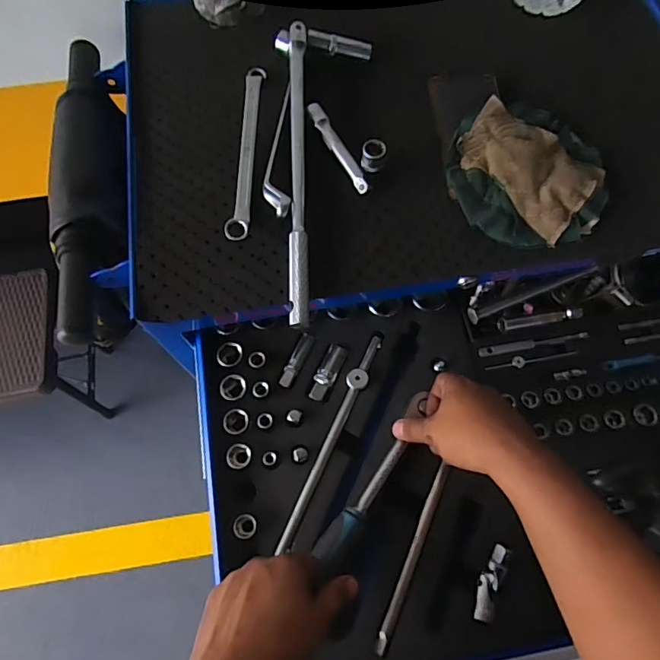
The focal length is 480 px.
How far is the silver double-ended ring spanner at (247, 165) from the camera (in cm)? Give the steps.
Edges: (260, 68), (234, 242)
Real size ≈ 19.0 cm
Size in the image = √((260 − 234)² + (242 − 68)²) = 176 px
Depth = focal length × real size ÷ size in the image = 480 × 19.0 ÷ 176 = 51.8 cm
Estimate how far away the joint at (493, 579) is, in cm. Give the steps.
Edges: (500, 543), (479, 622)
Real size ≈ 7.6 cm
Size in the image = √((500 − 479)² + (622 − 543)²) = 82 px
Depth = focal length × real size ÷ size in the image = 480 × 7.6 ÷ 82 = 44.5 cm
